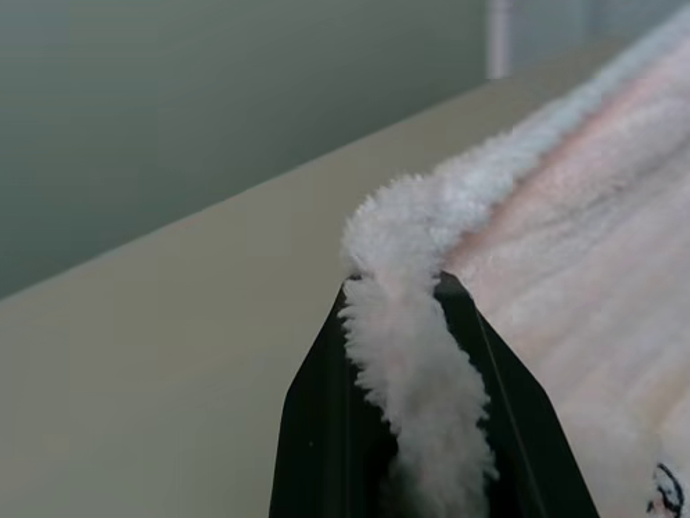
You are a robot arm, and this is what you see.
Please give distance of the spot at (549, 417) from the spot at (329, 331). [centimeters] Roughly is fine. 3 cm.
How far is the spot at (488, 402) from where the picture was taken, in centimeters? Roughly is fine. 6 cm.
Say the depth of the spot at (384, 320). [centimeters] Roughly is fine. 7 cm.
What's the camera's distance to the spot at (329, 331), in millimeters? 71 mm.
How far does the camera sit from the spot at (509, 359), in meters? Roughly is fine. 0.07 m.
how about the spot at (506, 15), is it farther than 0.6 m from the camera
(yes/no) Yes.
